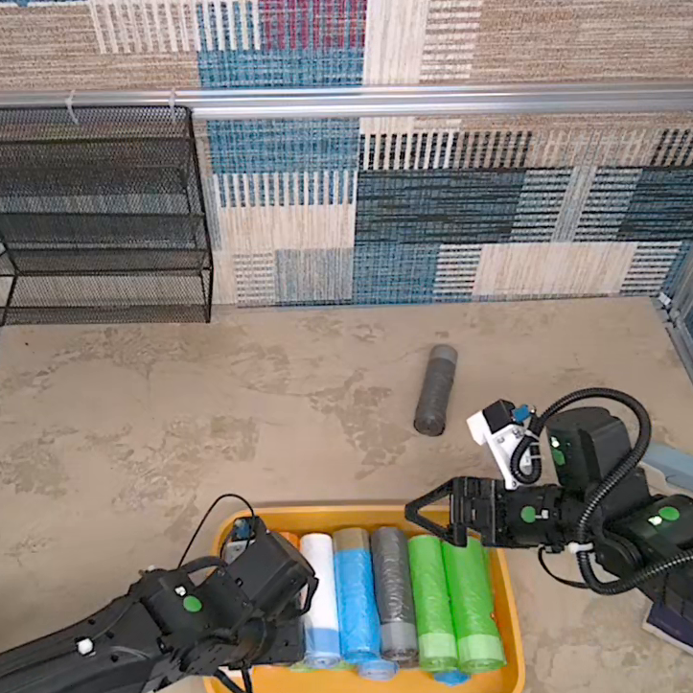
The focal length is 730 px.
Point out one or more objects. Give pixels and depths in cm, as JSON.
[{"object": "green roll beside white", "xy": [435, 631], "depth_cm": 80.7}]
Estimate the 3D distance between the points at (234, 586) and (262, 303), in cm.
70.2
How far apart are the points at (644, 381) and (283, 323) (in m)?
0.585
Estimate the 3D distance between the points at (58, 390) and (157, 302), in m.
0.227
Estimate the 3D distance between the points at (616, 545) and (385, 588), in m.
0.318
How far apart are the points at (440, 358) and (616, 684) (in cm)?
49.9
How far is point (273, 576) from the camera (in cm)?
62.3
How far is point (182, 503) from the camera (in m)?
0.998
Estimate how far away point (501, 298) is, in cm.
127.1
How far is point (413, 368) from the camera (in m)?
1.150
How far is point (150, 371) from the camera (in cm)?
115.8
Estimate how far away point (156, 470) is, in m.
1.042
